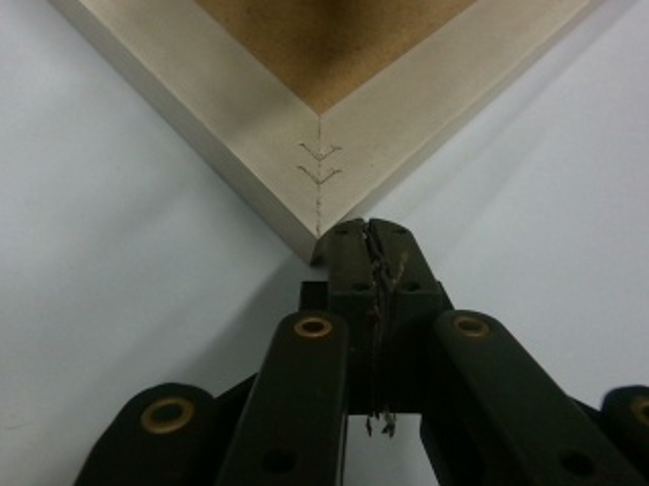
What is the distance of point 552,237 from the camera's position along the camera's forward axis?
138 mm

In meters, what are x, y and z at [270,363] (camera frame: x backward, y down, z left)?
(-0.064, 0.018, 0.008)

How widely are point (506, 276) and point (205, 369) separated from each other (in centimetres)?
8.9

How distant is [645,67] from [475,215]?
10.5 centimetres

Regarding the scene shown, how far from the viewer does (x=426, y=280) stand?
3.23 inches

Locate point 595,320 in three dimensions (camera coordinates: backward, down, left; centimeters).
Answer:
(-12.9, 2.3, -8.0)

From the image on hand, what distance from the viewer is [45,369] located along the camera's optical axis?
0.347ft

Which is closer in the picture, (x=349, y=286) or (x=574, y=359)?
(x=349, y=286)

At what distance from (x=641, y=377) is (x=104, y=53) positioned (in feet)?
0.622

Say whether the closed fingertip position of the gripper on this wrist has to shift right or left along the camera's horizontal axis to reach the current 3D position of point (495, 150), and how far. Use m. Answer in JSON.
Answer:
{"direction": "right", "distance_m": 0.048}

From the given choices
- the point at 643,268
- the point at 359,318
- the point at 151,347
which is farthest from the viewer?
the point at 643,268

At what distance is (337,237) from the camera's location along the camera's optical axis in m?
0.098

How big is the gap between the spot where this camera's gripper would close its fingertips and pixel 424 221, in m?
0.033

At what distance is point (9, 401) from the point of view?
0.336 ft

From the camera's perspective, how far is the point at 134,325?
113mm

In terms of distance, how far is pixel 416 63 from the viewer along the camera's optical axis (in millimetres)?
146

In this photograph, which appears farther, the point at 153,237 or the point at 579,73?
the point at 579,73

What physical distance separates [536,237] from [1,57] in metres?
0.176

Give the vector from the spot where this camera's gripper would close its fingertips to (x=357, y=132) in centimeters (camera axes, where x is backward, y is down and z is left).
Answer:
(-2.9, -3.7, -0.1)

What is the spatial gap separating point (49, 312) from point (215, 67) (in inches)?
3.26

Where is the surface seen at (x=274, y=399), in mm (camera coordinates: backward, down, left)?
(-57, 21, 6)

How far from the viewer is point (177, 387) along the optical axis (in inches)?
2.49

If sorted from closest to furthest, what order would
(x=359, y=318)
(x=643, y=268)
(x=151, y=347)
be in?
(x=359, y=318) → (x=151, y=347) → (x=643, y=268)

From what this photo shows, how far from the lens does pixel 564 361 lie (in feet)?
0.406

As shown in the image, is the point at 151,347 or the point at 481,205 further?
the point at 481,205

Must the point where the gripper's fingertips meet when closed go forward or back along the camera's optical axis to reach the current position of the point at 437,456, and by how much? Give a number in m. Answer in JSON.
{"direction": "back", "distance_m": 0.037}

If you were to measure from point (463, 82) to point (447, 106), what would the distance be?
0.041ft
